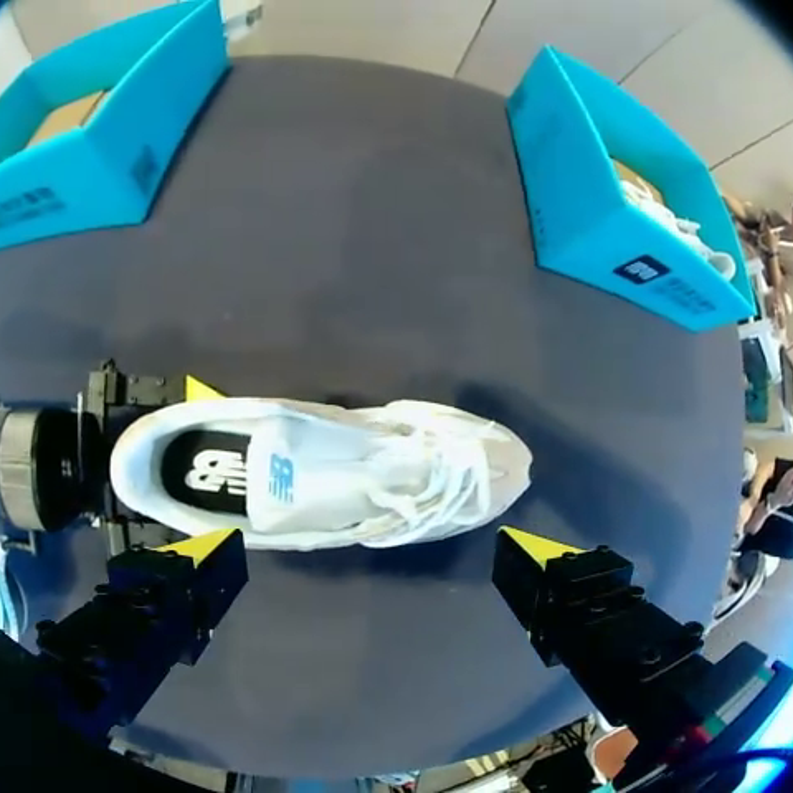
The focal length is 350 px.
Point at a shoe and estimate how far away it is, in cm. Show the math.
Position in the image: (303, 474)
Edges: (319, 546), (322, 404)
Span in pixels = √((322 − 319)² + (546 − 404)²) = 142 px
Physical span ≈ 7.7 cm
Depth = focal length × physical span ÷ span in pixels = 350 × 7.7 ÷ 142 = 19.0 cm
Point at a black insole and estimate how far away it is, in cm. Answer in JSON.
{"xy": [204, 463], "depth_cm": 21.8}
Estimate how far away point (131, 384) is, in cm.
19.3
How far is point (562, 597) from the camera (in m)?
0.066
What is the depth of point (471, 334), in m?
0.301
